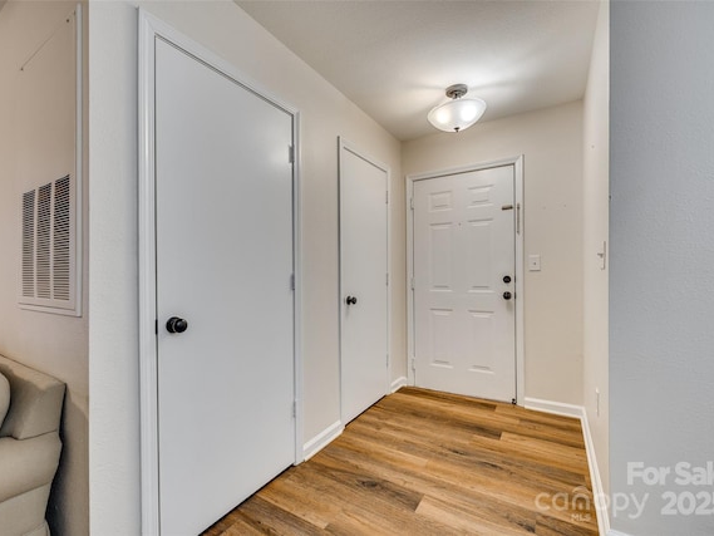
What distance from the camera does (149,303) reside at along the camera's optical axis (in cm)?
123

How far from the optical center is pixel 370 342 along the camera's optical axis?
272cm

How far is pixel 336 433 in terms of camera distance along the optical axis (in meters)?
2.25

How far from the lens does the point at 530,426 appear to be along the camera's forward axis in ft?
7.85

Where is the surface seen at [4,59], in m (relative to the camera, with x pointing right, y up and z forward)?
(-1.71, 1.01, 1.61)

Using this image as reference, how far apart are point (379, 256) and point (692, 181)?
1.94 meters

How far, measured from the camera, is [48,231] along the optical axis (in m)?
1.29

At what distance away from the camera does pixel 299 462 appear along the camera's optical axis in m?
1.93

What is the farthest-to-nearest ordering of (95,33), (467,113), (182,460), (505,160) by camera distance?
1. (505,160)
2. (467,113)
3. (182,460)
4. (95,33)

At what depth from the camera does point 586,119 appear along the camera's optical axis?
88.6 inches

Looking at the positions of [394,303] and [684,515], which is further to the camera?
[394,303]

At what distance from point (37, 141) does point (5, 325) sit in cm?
89

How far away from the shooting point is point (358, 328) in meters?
2.55

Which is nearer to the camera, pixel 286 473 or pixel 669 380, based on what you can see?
pixel 669 380

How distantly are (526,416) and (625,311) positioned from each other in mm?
1598

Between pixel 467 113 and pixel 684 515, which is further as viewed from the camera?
pixel 467 113

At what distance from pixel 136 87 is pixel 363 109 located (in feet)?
5.77

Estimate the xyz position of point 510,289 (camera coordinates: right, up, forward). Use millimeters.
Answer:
(1263, -175, 2761)

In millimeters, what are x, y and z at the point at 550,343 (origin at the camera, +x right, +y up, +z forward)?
(1511, -587, 2618)

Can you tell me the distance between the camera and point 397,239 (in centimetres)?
315

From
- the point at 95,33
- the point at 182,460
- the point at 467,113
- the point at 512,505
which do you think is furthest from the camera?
the point at 467,113

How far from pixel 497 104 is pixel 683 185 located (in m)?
1.65

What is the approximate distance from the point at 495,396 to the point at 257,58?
9.68 feet
